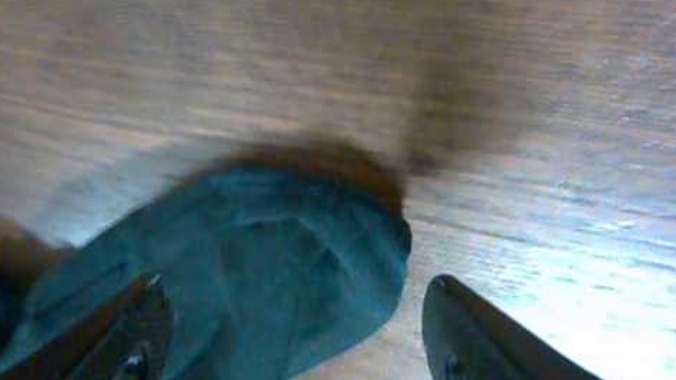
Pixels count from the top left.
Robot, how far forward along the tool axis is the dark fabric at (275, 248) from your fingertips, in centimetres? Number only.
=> 3.5
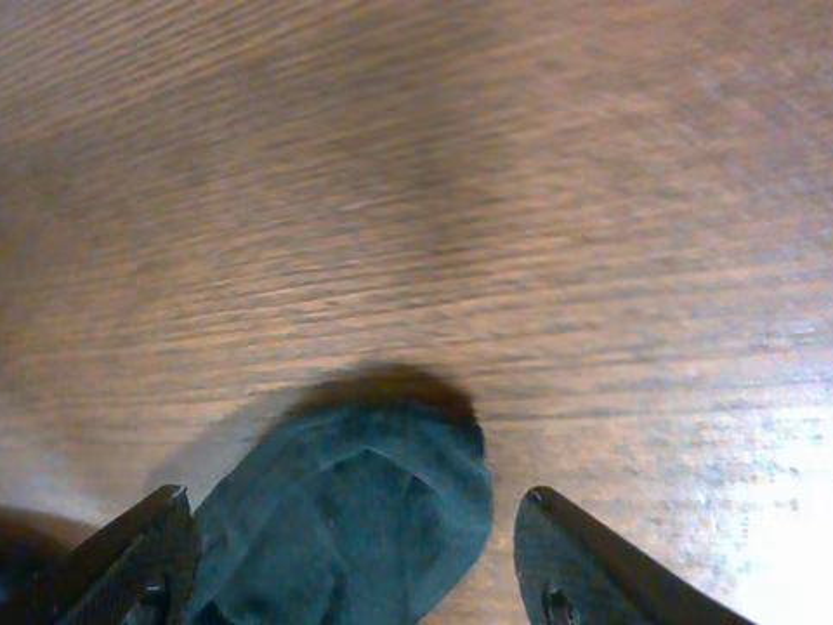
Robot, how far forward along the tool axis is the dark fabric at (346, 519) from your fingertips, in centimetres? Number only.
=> 5.1
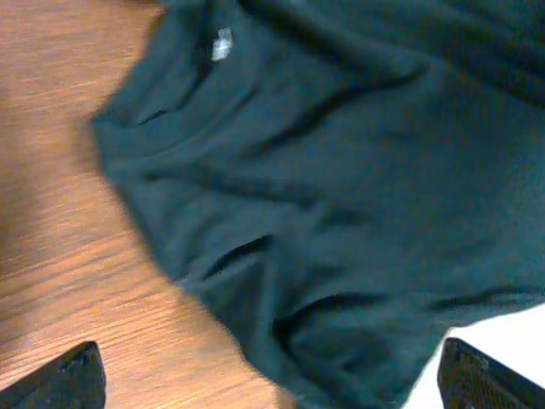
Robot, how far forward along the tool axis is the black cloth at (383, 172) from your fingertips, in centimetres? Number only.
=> 15.8
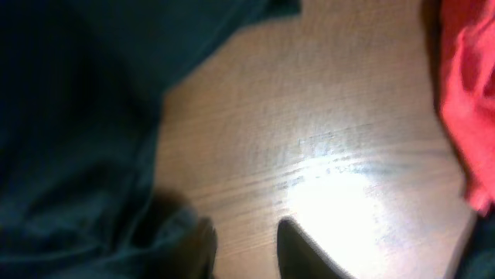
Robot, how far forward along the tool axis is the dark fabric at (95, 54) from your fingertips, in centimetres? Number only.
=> 5.1
